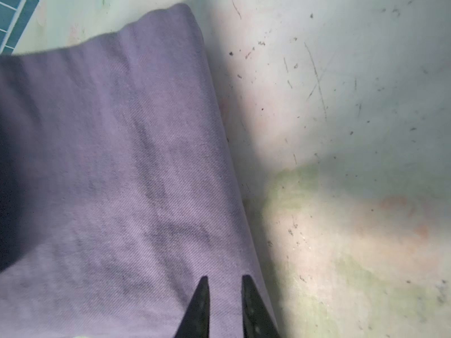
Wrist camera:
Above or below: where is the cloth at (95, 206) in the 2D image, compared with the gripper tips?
In the 2D image, the cloth at (95, 206) is above the gripper tips.
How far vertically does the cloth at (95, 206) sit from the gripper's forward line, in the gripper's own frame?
The cloth is 1.1 cm up.
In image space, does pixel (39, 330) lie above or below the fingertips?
Pixel (39, 330) appears below the fingertips in the picture.
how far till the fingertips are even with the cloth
I'd say 4.4 cm.
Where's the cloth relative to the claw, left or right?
That's left.
